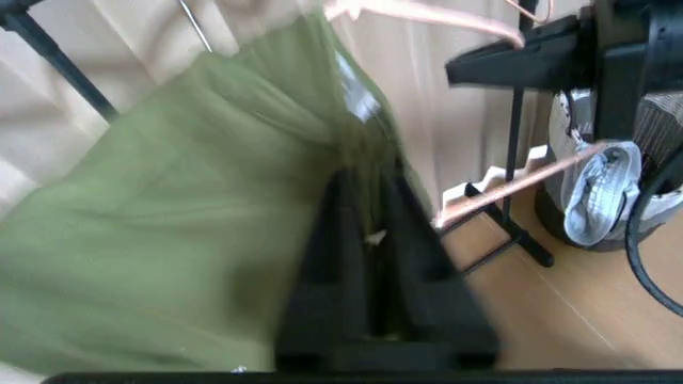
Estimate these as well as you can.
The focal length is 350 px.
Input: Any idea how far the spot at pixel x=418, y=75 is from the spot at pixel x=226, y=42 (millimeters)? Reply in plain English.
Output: The vector from the spot at pixel x=418, y=75 to the spot at pixel x=226, y=42 has a length of 489 millimeters.
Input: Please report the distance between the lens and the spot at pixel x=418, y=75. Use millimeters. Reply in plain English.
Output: The spot at pixel x=418, y=75 appears at a camera distance of 893 millimeters.
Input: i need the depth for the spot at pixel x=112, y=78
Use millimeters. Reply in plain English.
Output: The distance from the camera to the spot at pixel x=112, y=78 comes out to 613 millimeters.
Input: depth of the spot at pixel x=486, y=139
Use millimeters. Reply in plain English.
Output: The camera sees the spot at pixel x=486, y=139 at a depth of 1202 millimeters.
